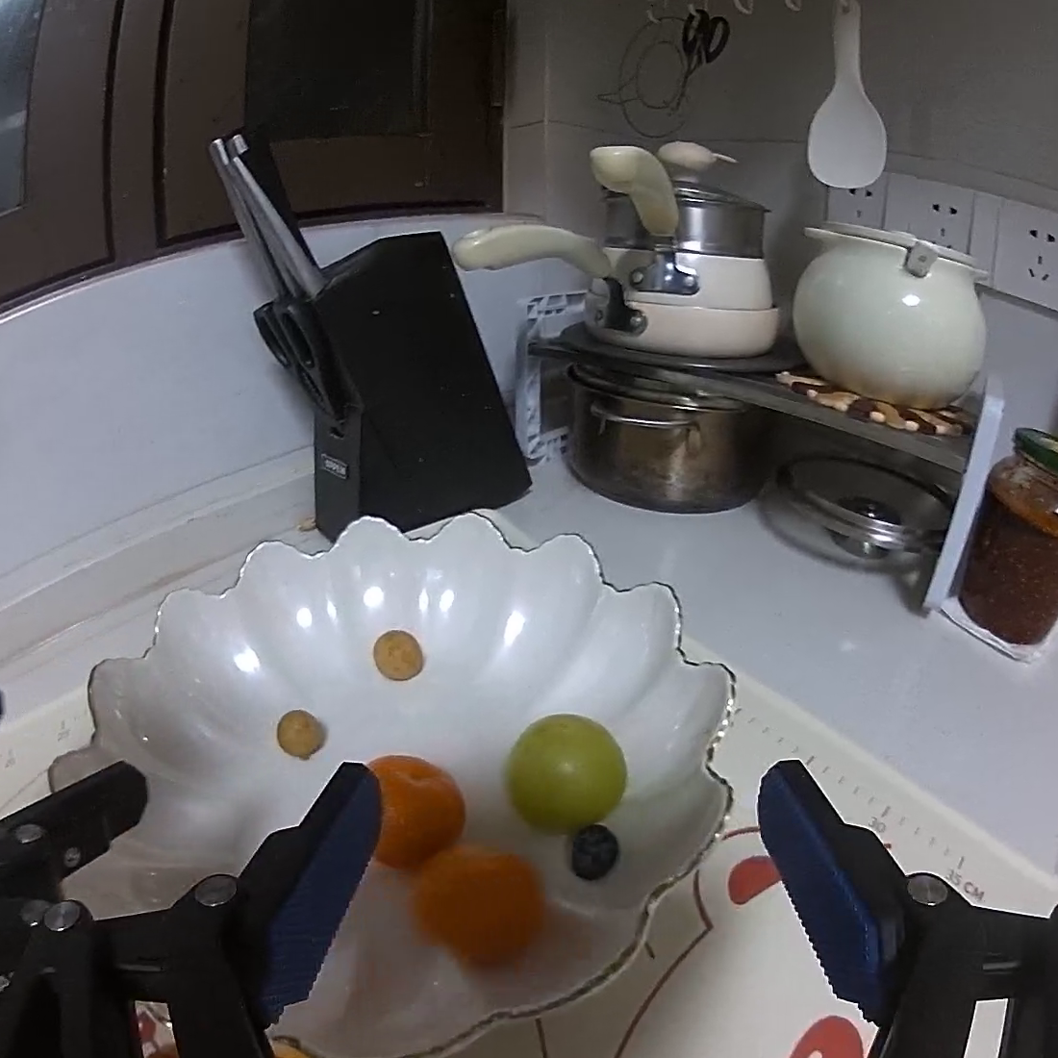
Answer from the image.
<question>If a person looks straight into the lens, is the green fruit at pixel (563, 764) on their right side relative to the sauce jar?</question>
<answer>Yes</answer>
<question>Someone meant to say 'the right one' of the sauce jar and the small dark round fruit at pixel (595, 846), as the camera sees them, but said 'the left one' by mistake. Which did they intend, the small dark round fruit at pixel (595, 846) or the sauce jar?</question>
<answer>The sauce jar</answer>
